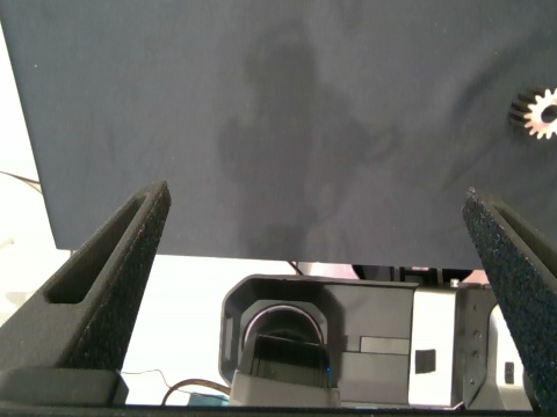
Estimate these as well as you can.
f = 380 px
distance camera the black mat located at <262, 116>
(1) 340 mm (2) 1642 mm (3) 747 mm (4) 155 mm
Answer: 1
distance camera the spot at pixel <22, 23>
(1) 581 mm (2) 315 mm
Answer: 2
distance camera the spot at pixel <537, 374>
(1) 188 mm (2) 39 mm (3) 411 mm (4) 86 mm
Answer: 4
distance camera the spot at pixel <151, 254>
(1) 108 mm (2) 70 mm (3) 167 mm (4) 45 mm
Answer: 1
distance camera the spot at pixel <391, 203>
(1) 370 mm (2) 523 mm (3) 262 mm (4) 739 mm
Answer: 1
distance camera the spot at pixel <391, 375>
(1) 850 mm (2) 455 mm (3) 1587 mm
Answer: 2
